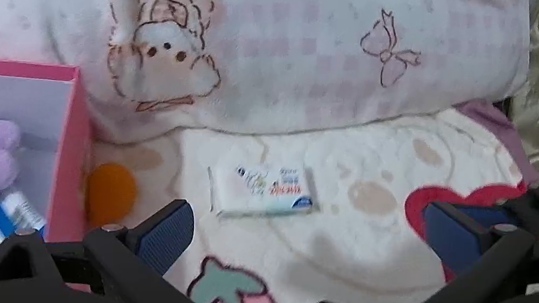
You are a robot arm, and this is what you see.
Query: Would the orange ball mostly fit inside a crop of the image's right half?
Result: no
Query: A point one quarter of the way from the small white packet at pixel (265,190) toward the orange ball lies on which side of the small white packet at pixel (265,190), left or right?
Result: left
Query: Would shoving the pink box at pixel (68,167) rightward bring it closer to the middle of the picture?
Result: yes
